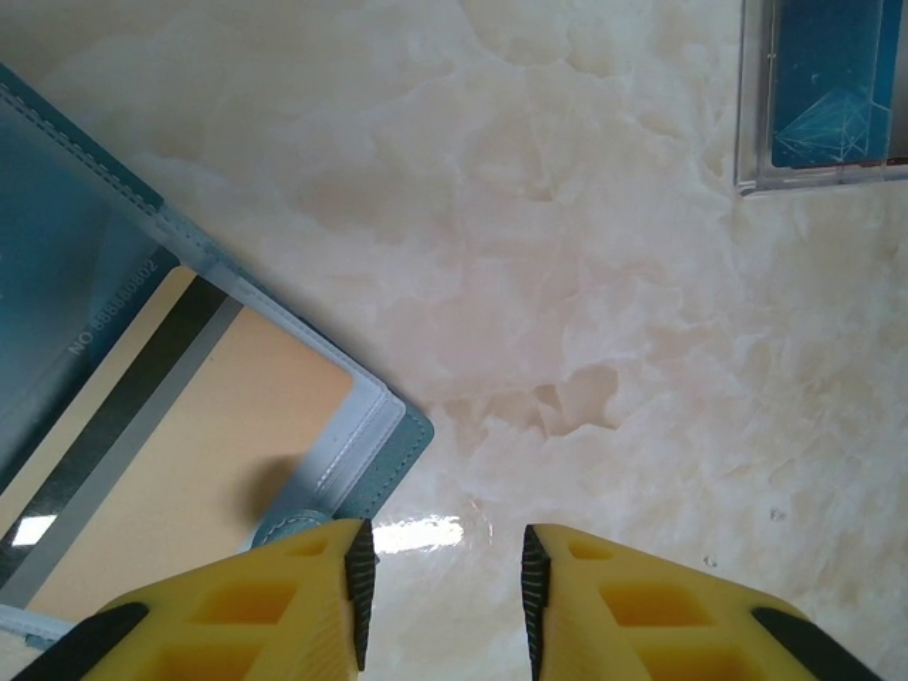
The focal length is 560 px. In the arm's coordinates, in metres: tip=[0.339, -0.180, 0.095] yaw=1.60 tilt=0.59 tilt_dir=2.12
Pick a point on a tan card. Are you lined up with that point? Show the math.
Tan card: pixel (213, 441)
Spot straight below the gripper: (324, 433)
Error right in the image ≈ -0.028 m
Error up in the image ≈ 0.002 m
Image right, in the arm's axes = (cos(yaw), sin(yaw)) = (cos(1.60), sin(1.60)) = (-0.029, 1.000)
Image up, in the arm's axes = (-sin(yaw), cos(yaw)) = (-1.000, -0.029)
Move = error right * image right + error up * image up = -0.028 * (-0.029, 1.000) + 0.002 * (-1.000, -0.029) = (-0.001, -0.028) m
Target = tip + move = (0.339, -0.180) + (-0.001, -0.028) = (0.338, -0.208) m
Distance to move = sqrt((-0.001)^2 + (-0.028)^2) = 0.028 m
Lined up (within 0.02 m)? 0.028 >= 0.02, so no
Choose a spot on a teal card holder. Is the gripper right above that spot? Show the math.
Teal card holder: pixel (100, 213)
Spot straight below the gripper: (324, 433)
Error right in the image ≈ -0.047 m
Error up in the image ≈ 0.057 m
Image right, in the arm's axes = (cos(yaw), sin(yaw)) = (cos(1.60), sin(1.60)) = (-0.029, 1.000)
Image up, in the arm's axes = (-sin(yaw), cos(yaw)) = (-1.000, -0.029)
Move = error right * image right + error up * image up = -0.047 * (-0.029, 1.000) + 0.057 * (-1.000, -0.029) = (-0.056, -0.049) m
Target = tip + move = (0.339, -0.180) + (-0.056, -0.049) = (0.283, -0.229) m
Distance to move = sqrt((-0.056)^2 + (-0.049)^2) = 0.074 m
Lined up (within 0.02 m)? 0.074 >= 0.02, so no
